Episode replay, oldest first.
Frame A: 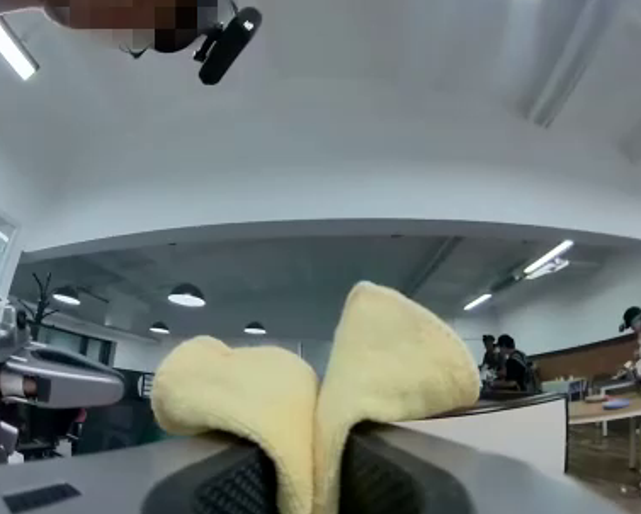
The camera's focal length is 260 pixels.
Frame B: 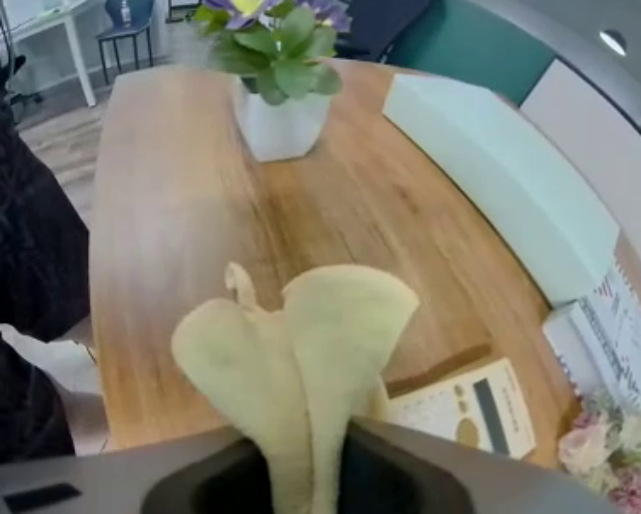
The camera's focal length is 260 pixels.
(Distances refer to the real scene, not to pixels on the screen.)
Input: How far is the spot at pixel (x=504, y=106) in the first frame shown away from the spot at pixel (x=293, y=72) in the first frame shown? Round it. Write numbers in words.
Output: two hundred fifteen centimetres
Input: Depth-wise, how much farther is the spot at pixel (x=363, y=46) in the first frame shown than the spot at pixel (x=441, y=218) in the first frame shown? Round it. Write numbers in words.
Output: thirty-two centimetres
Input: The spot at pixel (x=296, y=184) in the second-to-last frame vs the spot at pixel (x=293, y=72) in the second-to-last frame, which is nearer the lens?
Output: the spot at pixel (x=296, y=184) in the second-to-last frame
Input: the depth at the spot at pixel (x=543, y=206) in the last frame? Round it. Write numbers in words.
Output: twenty-one centimetres
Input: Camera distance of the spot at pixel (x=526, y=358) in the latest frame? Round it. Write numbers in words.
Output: seventeen centimetres
